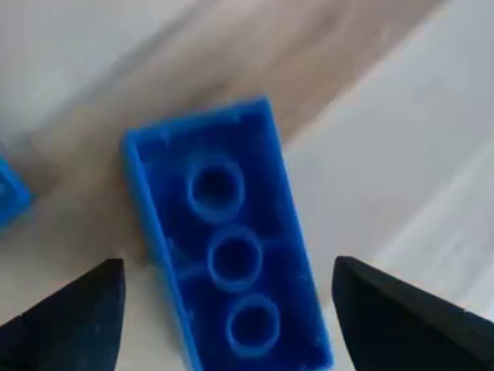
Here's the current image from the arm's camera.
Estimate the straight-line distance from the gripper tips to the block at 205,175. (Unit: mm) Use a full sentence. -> From the fingertips, the distance to the block at 205,175 comes to 27 mm.
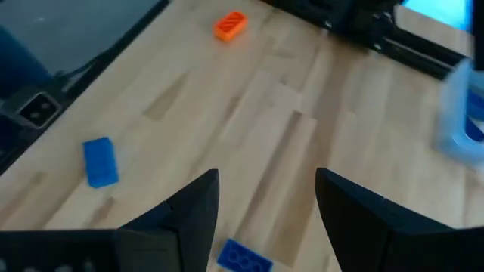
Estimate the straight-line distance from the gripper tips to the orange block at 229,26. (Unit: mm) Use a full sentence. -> From the fingertips, the distance to the orange block at 229,26 comes to 423 mm.
